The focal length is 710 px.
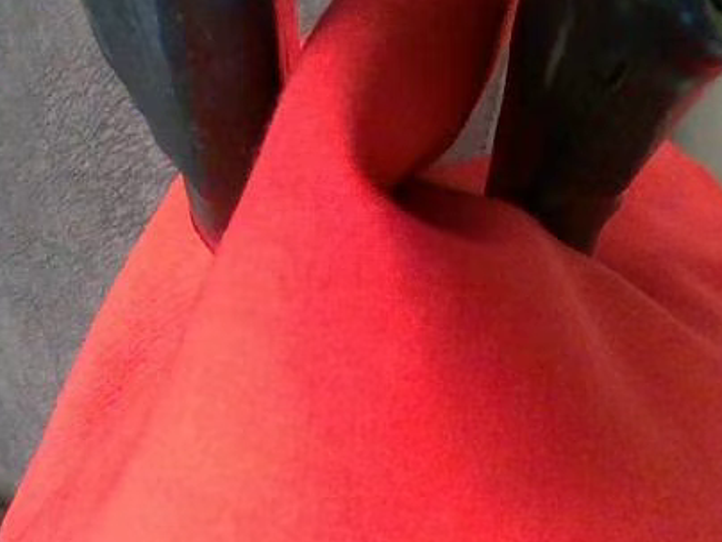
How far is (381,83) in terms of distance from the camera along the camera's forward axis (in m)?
0.063

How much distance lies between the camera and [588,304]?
68 mm

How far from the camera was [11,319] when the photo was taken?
10.36 inches

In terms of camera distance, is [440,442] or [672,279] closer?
[440,442]

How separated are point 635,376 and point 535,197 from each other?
0.066 ft

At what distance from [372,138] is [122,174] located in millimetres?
182

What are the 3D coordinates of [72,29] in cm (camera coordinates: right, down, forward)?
(-9.7, -8.1, 24.1)

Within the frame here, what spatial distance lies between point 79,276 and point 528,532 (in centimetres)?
21.1

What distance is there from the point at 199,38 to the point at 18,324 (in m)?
0.236

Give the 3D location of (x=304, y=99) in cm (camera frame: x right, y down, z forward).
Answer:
(-0.5, -1.5, 6.2)

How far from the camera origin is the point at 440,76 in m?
0.070

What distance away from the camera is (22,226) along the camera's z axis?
0.257 meters

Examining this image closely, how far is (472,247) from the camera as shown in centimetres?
6.0

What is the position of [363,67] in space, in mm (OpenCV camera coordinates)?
(0, -18, 63)

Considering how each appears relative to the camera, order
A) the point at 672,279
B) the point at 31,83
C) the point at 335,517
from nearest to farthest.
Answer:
the point at 335,517, the point at 672,279, the point at 31,83

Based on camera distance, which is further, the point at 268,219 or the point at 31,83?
the point at 31,83

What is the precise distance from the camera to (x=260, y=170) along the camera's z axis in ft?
0.200

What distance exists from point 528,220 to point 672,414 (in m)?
0.024

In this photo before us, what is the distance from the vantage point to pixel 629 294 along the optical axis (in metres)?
0.077

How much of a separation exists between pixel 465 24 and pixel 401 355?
0.125ft

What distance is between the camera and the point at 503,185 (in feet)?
0.240

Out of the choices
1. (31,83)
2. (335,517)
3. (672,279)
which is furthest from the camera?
(31,83)
